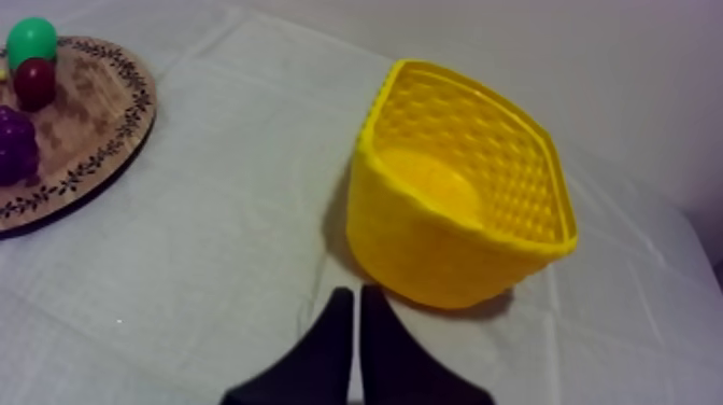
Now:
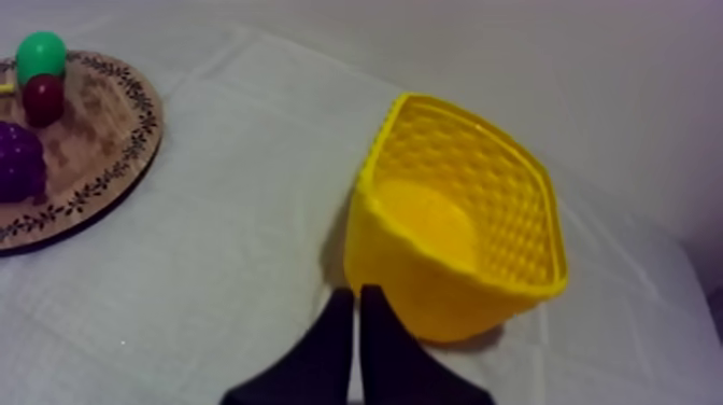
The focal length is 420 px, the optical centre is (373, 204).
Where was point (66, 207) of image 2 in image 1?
[59, 187]
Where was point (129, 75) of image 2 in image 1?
[121, 56]
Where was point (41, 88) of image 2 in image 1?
[32, 72]
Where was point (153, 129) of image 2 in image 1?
[147, 107]
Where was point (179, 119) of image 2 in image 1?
[173, 97]
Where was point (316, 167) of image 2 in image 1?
[314, 139]
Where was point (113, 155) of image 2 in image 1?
[107, 134]
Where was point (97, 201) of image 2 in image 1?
[91, 180]
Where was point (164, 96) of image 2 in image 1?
[157, 75]
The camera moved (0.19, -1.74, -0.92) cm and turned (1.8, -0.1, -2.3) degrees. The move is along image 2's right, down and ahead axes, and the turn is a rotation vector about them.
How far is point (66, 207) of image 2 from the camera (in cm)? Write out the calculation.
In image 1: (59, 187)
Lens distortion: too large to triangulate
Depth ~ 27.3 cm
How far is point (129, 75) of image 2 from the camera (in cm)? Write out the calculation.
In image 1: (121, 56)
Lens distortion: too large to triangulate
Depth ~ 40.0 cm
